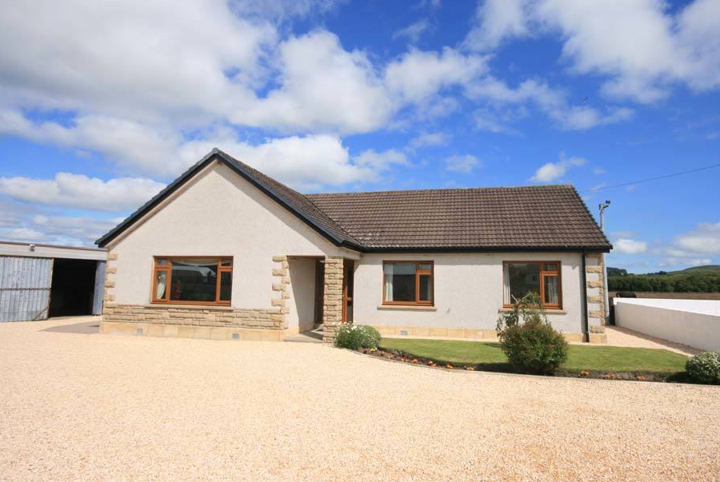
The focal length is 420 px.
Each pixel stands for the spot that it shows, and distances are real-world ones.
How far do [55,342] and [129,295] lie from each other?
2.66m

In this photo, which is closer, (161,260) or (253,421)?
(253,421)

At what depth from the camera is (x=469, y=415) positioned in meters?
6.49

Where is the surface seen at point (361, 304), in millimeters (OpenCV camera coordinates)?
(49, 2489, 16210)

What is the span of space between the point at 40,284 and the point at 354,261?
15.7 metres

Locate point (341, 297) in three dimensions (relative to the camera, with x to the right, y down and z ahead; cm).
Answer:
(-60, 183, 1341)

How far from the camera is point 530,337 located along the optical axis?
923 cm

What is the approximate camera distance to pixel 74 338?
45.7 feet

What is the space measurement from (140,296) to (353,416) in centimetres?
1163

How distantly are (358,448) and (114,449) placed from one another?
2977 mm

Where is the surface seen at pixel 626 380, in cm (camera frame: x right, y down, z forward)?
(572, 300, 892)

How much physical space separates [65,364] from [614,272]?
57.7m

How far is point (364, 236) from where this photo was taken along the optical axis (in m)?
16.9

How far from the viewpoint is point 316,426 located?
19.5 ft

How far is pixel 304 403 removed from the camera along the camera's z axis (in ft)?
23.1

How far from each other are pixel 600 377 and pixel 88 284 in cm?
2601

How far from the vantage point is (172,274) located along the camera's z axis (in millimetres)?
15092

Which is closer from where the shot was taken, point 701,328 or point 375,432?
point 375,432

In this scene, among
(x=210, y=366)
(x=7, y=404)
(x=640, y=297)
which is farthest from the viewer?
(x=640, y=297)

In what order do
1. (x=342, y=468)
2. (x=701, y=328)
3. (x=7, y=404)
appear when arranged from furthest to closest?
(x=701, y=328) → (x=7, y=404) → (x=342, y=468)

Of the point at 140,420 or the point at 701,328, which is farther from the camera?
the point at 701,328

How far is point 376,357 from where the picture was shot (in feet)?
36.5

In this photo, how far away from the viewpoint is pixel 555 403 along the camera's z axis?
7175 mm
